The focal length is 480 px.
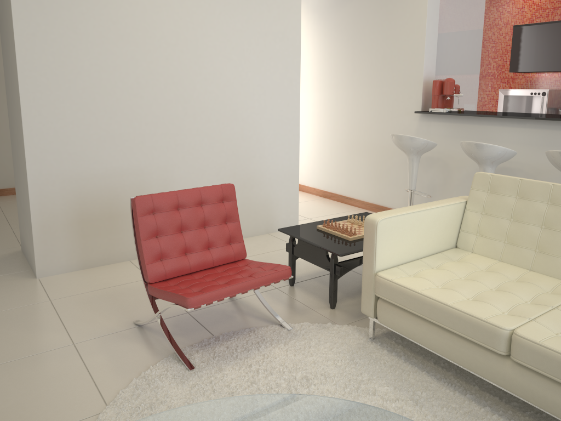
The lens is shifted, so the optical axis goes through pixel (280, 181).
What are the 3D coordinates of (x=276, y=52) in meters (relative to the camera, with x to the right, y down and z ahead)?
(-0.04, -1.23, 4.60)

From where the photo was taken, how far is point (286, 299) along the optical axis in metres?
3.36

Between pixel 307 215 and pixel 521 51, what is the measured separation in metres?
4.05

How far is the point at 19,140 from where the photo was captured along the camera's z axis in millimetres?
3683

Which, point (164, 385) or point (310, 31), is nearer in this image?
point (164, 385)

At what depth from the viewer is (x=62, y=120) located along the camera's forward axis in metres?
3.62

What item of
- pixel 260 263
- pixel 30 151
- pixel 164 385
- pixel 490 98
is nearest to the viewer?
pixel 164 385

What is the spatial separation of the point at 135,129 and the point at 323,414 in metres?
2.97

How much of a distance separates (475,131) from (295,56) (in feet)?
6.11

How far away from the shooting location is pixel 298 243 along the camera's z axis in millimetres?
3445

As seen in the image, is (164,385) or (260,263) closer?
(164,385)

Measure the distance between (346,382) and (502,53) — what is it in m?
6.69

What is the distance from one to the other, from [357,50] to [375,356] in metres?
4.01

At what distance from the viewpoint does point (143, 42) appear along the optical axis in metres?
3.87

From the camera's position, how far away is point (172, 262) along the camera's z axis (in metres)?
2.85

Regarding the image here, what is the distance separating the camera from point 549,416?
215cm

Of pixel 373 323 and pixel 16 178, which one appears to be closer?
pixel 373 323

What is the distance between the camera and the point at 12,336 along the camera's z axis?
2832 millimetres

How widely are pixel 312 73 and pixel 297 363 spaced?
181 inches

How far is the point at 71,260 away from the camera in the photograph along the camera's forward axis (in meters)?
3.81

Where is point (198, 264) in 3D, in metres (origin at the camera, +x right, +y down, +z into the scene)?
(-0.50, 0.50, 2.95)

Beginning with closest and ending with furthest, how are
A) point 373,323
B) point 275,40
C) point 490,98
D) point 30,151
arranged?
point 373,323
point 30,151
point 275,40
point 490,98

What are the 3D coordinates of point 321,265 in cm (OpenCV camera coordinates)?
(28, 56, 325)
